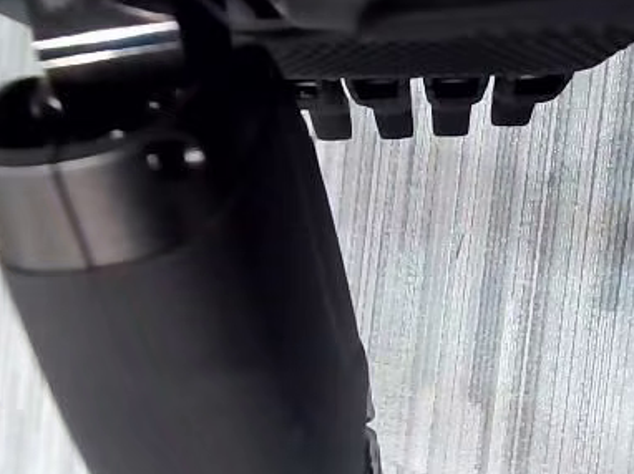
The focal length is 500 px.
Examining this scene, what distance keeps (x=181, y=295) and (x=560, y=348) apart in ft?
1.846

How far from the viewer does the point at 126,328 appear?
0.050 m

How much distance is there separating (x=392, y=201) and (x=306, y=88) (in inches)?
22.50

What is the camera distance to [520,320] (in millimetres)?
550

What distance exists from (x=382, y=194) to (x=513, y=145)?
184mm

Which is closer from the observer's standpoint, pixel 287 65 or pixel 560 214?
pixel 287 65

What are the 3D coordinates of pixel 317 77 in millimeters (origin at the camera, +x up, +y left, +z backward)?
(23, 0, -72)

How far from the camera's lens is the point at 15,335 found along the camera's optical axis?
3.843 ft

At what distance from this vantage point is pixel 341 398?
62 mm

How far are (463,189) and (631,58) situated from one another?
0.763ft

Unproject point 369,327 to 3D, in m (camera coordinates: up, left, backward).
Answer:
(-0.121, -0.072, -0.670)

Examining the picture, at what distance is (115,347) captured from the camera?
0.167ft

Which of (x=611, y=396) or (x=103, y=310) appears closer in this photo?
(x=103, y=310)

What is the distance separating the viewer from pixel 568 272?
0.517m

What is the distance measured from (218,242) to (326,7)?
0.026 meters

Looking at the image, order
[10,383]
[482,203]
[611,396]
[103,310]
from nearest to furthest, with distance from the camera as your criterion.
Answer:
[103,310] < [611,396] < [482,203] < [10,383]

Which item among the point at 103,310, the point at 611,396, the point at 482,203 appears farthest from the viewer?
the point at 482,203

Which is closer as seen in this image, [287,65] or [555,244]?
[287,65]

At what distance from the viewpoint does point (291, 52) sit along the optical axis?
0.060 m

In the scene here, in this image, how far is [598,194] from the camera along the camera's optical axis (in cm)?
49.7

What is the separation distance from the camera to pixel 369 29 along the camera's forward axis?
0.171 feet

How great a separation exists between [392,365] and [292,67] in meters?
0.623

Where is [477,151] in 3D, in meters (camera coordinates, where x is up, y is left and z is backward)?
(0.103, -0.194, -0.577)
